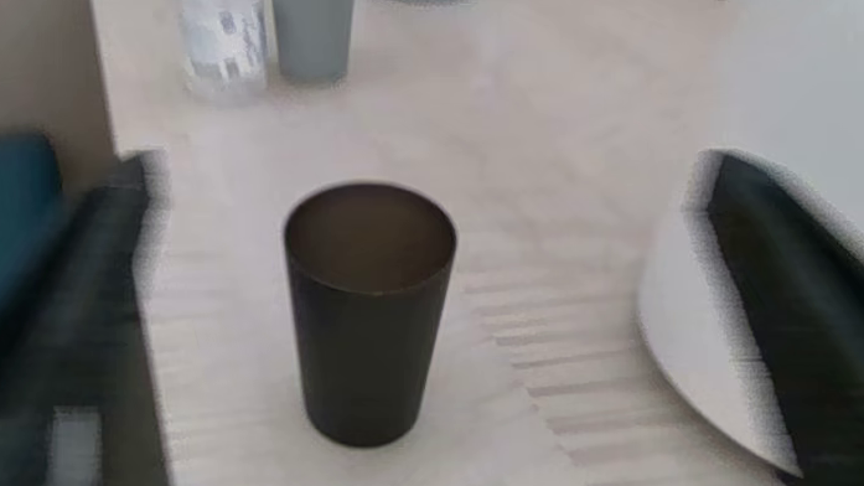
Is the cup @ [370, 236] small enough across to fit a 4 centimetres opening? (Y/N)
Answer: N
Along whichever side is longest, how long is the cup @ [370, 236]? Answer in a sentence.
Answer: A ruler laid along the cup @ [370, 236] would read about 12.5 centimetres.
